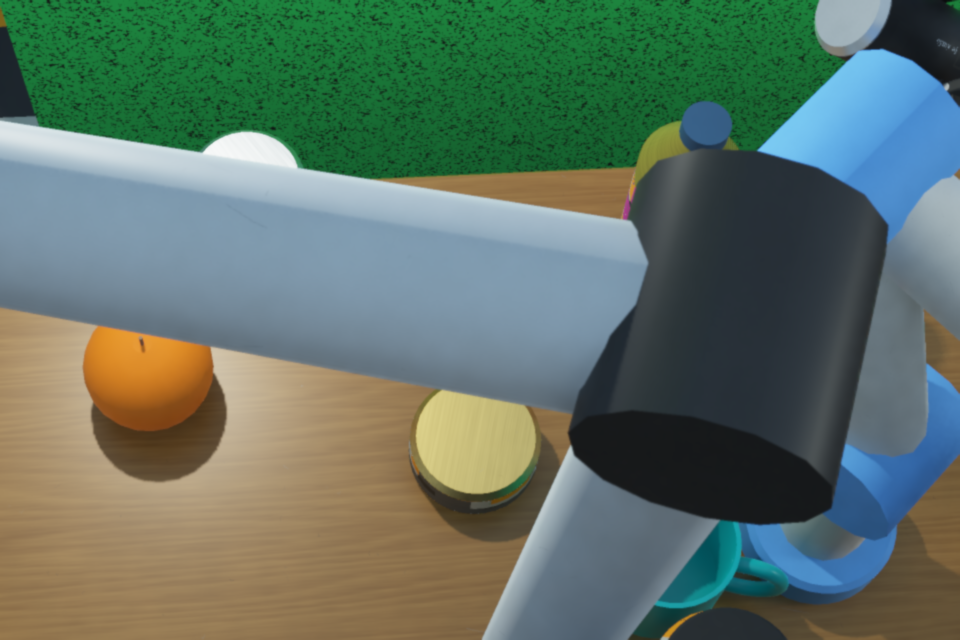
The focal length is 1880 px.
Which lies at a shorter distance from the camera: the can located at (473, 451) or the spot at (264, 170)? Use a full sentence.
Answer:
Measured from the camera, the closer of the can located at (473, 451) and the spot at (264, 170) is the spot at (264, 170).
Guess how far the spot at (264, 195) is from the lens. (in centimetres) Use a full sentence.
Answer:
In camera coordinates, the spot at (264, 195) has a depth of 52.8 centimetres.
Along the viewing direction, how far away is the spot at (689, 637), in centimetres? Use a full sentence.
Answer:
The depth of the spot at (689, 637) is 106.9 centimetres.
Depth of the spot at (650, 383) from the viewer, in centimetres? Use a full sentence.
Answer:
From where the picture was taken, the spot at (650, 383) is about 47.7 centimetres away.
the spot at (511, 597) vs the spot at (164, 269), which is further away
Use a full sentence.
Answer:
Given the spot at (511, 597) and the spot at (164, 269), the farther one from the lens is the spot at (511, 597).
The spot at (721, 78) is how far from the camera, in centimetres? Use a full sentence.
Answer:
Judging by eye, the spot at (721, 78) is 194.9 centimetres from the camera.
